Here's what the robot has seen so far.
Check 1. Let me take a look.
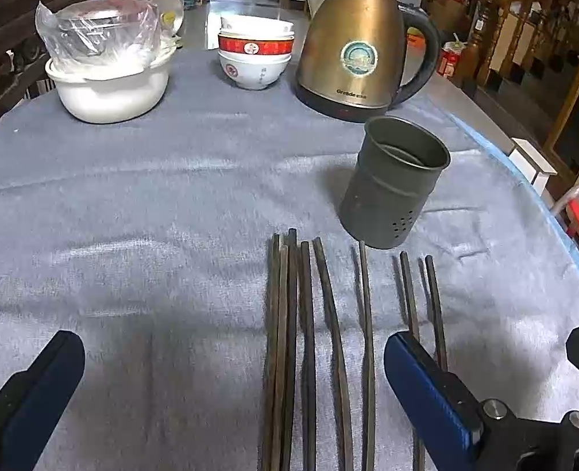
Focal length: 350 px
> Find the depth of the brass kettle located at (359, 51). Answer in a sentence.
Seen from the camera, the brass kettle located at (359, 51) lies at a depth of 454 millimetres.
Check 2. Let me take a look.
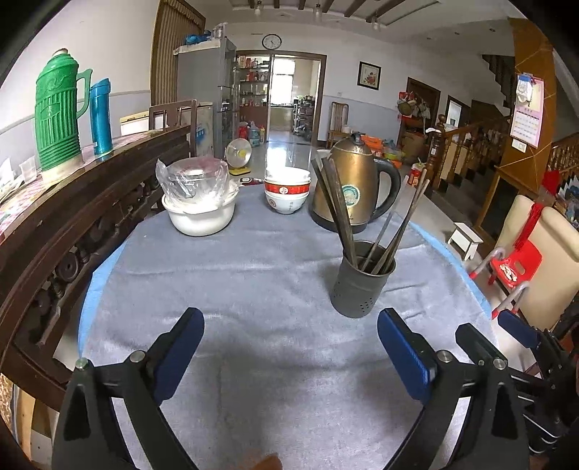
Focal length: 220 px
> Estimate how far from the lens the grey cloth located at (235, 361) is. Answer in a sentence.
Relative to the camera, the grey cloth located at (235, 361) sits at a depth of 262 millimetres.
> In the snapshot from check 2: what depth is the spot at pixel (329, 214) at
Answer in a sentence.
From the lens, the spot at pixel (329, 214) is about 512 millimetres away.
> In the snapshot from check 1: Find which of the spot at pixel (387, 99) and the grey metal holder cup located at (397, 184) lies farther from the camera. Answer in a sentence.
Of the pair the spot at pixel (387, 99) and the grey metal holder cup located at (397, 184), the one farther out is the spot at pixel (387, 99).
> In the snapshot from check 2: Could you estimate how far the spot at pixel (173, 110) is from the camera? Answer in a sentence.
The camera is separated from the spot at pixel (173, 110) by 1158 millimetres.
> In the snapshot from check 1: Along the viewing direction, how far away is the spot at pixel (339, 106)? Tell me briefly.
The depth of the spot at pixel (339, 106) is 509 millimetres.
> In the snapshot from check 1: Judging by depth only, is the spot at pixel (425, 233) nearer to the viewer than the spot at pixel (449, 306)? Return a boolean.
false
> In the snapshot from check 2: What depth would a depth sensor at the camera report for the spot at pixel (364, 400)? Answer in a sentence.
From the lens, the spot at pixel (364, 400) is about 225 millimetres away.
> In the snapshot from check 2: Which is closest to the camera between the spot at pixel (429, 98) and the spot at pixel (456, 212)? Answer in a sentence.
The spot at pixel (429, 98) and the spot at pixel (456, 212) differ in depth, and the closer of them is the spot at pixel (456, 212).
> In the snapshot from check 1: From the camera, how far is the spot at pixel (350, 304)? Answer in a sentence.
The spot at pixel (350, 304) is at a depth of 306 millimetres.
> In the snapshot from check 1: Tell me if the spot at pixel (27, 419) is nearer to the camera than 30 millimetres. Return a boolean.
false
